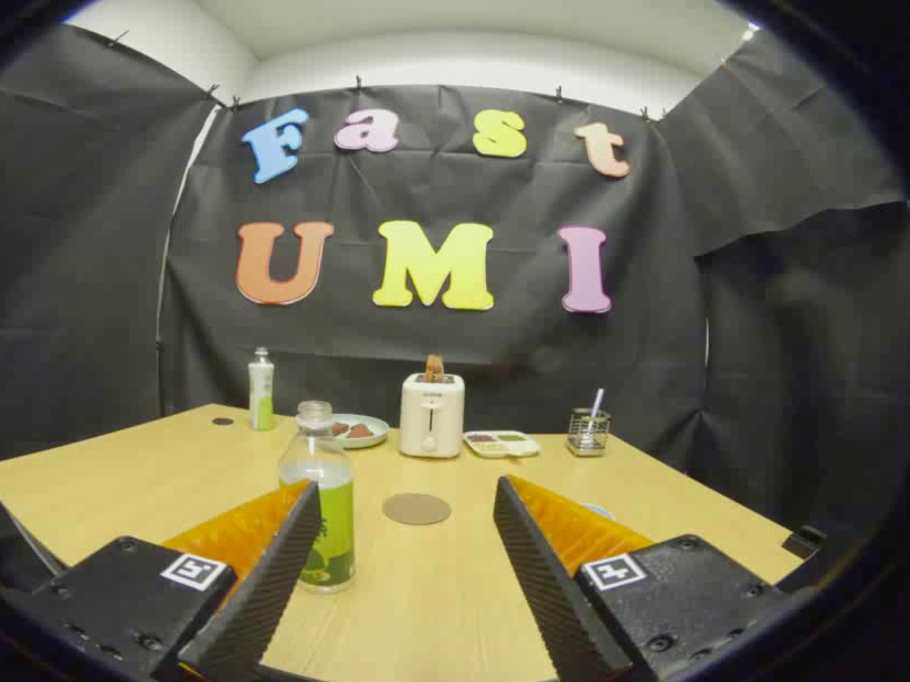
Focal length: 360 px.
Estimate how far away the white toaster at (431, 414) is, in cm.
69.1
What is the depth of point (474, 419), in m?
0.955
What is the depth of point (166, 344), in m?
0.947
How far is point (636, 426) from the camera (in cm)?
90.0
